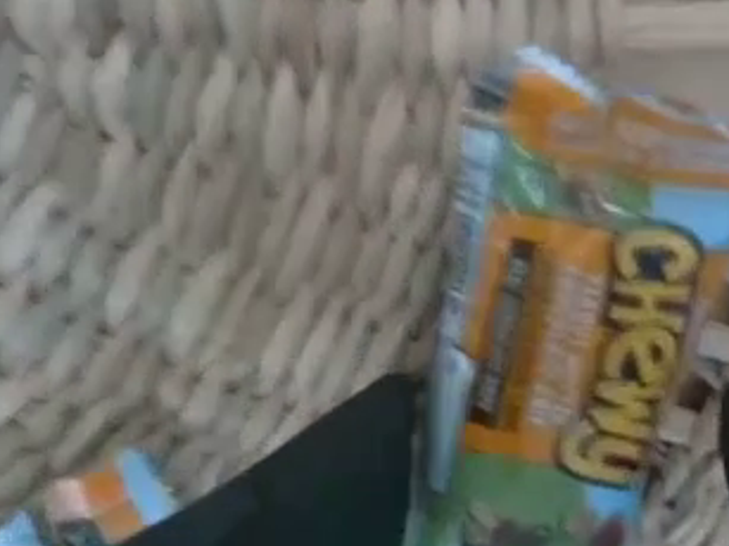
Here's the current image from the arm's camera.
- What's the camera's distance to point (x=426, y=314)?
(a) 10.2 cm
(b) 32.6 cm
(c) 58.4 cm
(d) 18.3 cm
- a
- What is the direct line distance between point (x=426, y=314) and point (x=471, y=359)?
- 1.5 cm
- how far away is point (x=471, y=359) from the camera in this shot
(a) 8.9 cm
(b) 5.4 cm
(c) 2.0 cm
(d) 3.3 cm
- a
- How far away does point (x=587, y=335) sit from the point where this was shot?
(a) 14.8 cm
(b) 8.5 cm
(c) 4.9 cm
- b
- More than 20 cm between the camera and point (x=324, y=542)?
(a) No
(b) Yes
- a
